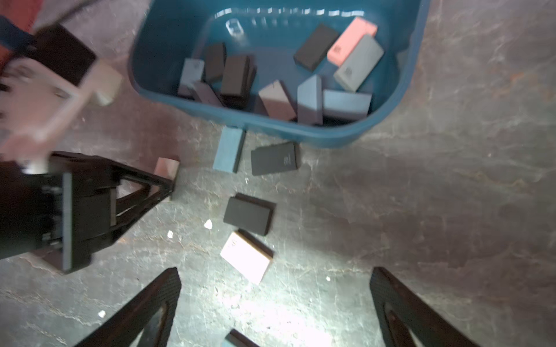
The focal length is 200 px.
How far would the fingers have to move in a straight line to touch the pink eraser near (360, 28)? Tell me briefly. 22.0 centimeters away.
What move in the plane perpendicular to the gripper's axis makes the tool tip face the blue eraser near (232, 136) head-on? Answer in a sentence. The move is 4.6 centimeters to the left and 2.5 centimeters up.
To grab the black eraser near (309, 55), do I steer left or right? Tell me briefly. From what I can see, right.
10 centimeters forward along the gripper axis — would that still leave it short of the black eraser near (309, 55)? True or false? True
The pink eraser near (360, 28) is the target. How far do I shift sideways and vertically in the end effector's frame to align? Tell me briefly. You'd move 8.2 centimeters to the right and 11.9 centimeters up.
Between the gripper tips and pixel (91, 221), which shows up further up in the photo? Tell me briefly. Pixel (91, 221) is further up in the photo.
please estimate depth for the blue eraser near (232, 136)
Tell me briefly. Roughly 20.8 centimeters from the viewpoint.
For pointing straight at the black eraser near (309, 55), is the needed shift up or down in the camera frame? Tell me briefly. Shift up.
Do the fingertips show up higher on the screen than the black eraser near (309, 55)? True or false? False.
